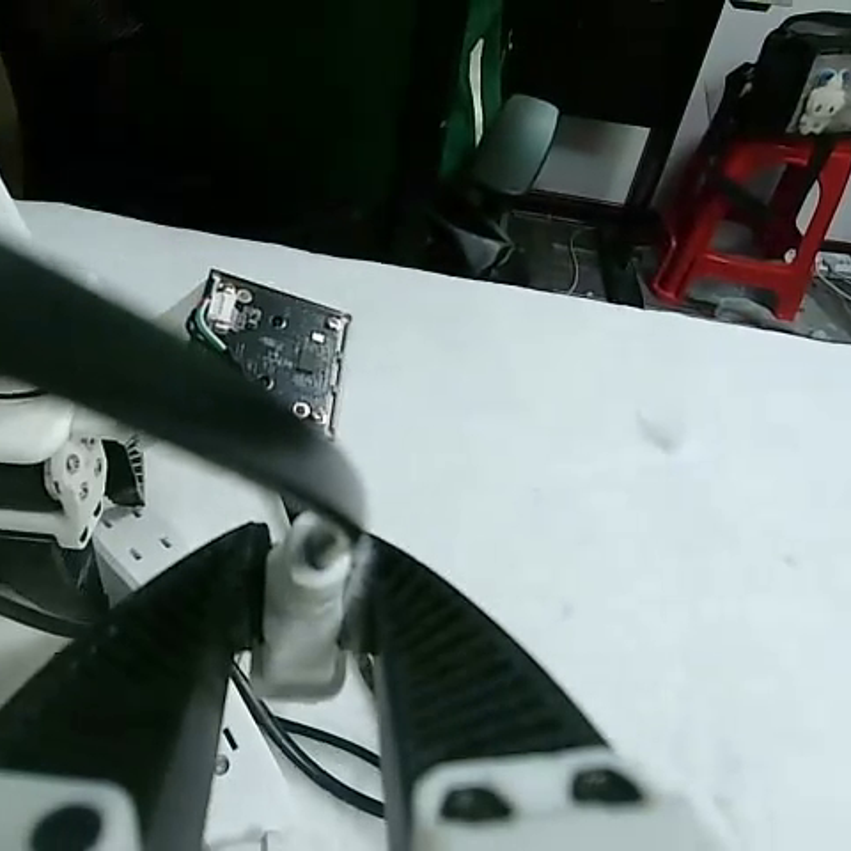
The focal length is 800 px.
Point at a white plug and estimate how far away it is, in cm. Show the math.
Position in the image: (298, 612)
Edge pixels: (264, 601), (343, 612)
Span in pixels = sqrt((343 - 264)^2 + (612 - 601)^2) = 80 px
Real span: about 1.3 cm
Depth = focal length * real span / span in pixels = 800 * 1.3 / 80 = 13.0 cm
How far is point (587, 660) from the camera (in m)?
0.297
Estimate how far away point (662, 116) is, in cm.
170.2
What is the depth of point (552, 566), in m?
0.329
